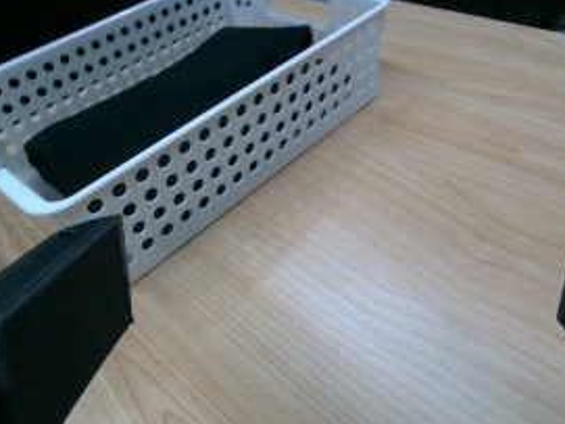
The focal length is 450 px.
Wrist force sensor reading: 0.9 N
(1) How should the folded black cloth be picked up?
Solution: Pinch a raised edge or fold gently and lift it straight up so it clears the sides around it.
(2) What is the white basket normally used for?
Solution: It's normally used for storing and organizing small household items.
(3) the depth at the basket @ (169, 140)? A rough figure will do.
Solution: About 253 millimetres from the camera.
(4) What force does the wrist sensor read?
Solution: 0.9 N
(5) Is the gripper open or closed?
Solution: It's open.
